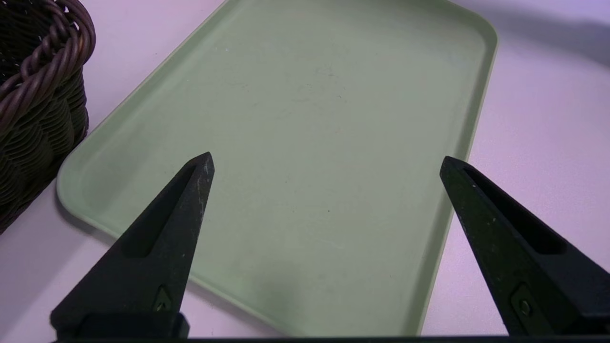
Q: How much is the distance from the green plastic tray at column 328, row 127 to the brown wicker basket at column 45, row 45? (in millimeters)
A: That's roughly 192 mm.
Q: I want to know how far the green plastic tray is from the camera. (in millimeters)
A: About 269 mm from the camera.
